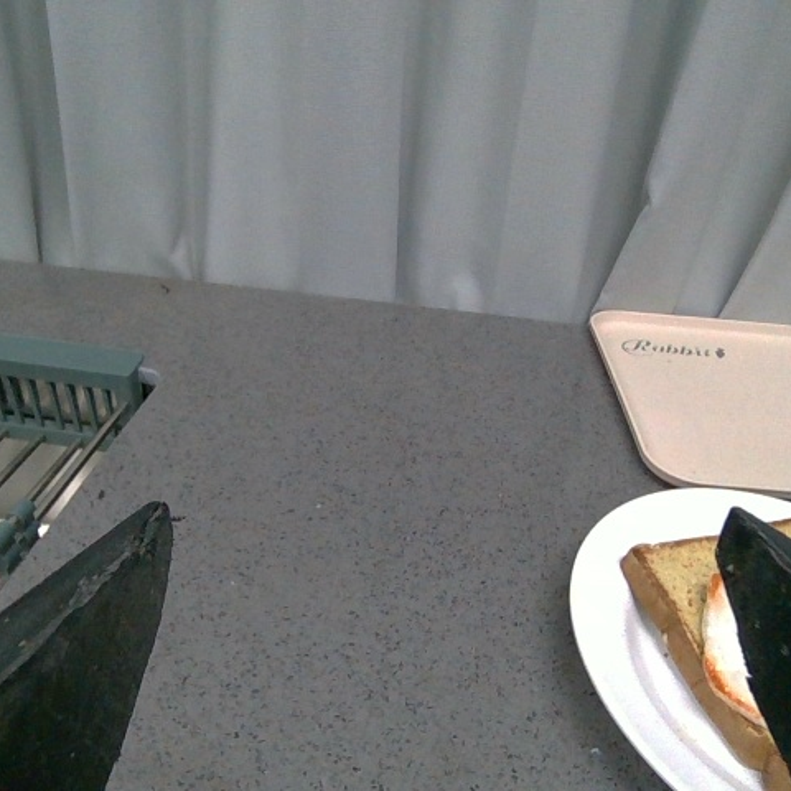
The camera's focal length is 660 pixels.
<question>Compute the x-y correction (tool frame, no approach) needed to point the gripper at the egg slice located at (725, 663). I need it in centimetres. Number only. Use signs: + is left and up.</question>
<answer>(-15.6, -19.1)</answer>
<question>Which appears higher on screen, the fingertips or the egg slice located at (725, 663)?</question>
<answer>the fingertips</answer>
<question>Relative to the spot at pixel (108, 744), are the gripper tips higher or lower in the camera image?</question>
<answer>higher</answer>
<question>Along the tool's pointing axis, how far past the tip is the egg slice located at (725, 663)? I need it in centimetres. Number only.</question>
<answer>12.8</answer>
